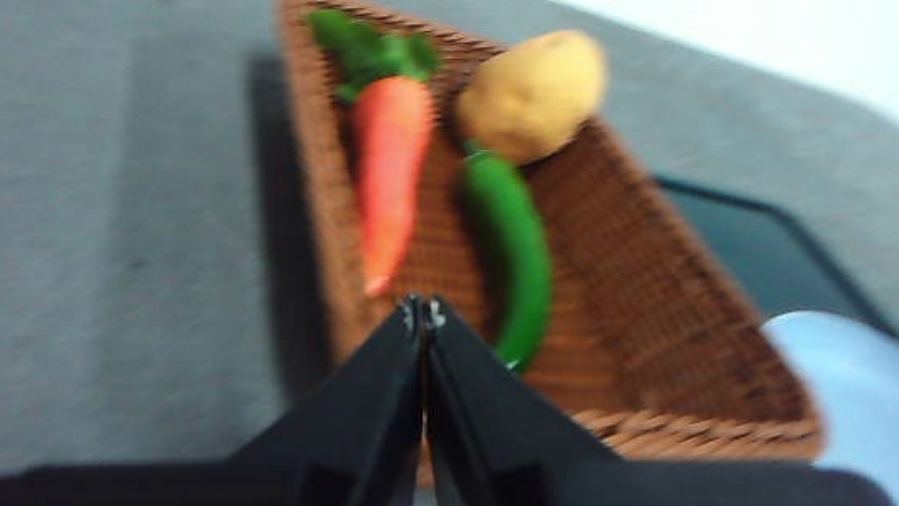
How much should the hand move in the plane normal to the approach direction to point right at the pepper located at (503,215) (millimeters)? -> It's 37 mm right and 68 mm down.
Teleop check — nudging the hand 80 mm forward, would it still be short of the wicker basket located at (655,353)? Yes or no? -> yes
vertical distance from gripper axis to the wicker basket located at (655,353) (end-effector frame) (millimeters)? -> Should be 120 mm down.
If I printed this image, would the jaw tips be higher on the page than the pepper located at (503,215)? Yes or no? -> No.
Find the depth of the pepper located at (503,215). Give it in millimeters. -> 345 mm or so.
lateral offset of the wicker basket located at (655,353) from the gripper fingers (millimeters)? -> 104 mm right, roughly.
